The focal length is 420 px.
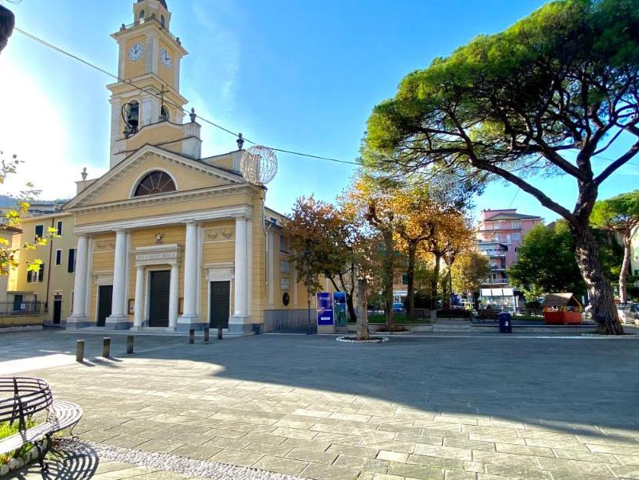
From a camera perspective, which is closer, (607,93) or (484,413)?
(484,413)

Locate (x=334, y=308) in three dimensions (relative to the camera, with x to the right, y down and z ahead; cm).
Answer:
(64, 364, 2183)

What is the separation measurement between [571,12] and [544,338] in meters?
11.5

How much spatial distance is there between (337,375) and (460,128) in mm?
13063

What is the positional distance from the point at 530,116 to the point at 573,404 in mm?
14355

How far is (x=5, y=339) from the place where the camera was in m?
18.0

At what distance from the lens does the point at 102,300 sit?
24788 mm

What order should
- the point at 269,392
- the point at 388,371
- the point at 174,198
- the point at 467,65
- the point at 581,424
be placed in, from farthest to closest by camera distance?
the point at 174,198 → the point at 467,65 → the point at 388,371 → the point at 269,392 → the point at 581,424

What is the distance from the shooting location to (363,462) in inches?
147

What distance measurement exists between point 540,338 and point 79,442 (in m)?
16.6

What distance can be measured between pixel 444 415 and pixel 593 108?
15869 mm

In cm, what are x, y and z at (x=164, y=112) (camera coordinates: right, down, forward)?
(-1069, -867, 2776)

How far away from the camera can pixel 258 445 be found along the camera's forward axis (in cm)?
415

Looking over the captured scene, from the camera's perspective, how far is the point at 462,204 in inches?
881

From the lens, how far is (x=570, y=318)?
25916 millimetres

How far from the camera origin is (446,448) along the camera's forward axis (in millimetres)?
4200

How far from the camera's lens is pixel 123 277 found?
23.9 metres

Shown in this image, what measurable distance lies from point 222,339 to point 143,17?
24.1 meters

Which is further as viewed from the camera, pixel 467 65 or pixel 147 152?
pixel 147 152

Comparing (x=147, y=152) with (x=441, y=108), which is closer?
(x=441, y=108)

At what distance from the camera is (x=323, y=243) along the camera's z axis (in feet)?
77.5

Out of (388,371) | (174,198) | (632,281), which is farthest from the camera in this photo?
(632,281)

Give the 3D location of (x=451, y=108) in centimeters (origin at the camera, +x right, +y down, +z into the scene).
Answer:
(516, -523, 1761)
